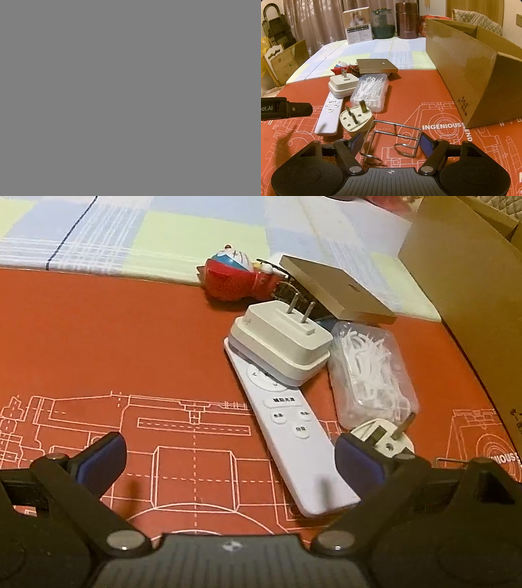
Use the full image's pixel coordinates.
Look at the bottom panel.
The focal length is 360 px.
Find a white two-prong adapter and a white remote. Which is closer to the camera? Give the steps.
White two-prong adapter: pixel (277, 345), depth ≈ 23.4 cm
White remote: pixel (289, 429), depth ≈ 20.7 cm
Compare the depths: 20.7 < 23.4
Closer: white remote
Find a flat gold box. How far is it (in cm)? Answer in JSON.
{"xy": [337, 285], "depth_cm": 30.7}
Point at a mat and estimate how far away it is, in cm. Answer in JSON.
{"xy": [48, 332], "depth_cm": 24.5}
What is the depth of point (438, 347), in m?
0.335
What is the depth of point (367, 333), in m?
0.274
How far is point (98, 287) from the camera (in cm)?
29.4
